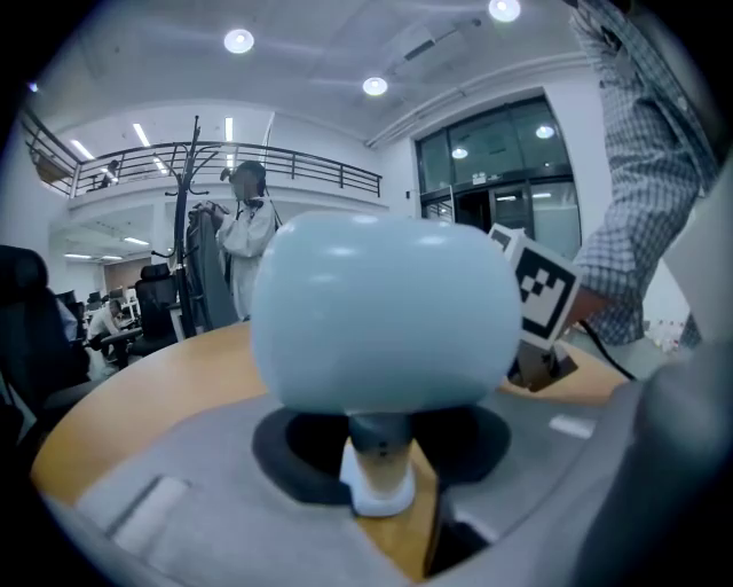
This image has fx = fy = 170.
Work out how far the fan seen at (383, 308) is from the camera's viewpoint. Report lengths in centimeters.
That's 4.8 centimeters.
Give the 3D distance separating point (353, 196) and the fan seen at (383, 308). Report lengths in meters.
I get 4.233 meters.
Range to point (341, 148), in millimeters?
3548 millimeters or so.
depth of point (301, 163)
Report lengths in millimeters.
That's 3036 millimeters.
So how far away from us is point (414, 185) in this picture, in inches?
Approximately 145.9 inches.
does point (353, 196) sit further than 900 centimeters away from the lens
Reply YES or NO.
NO
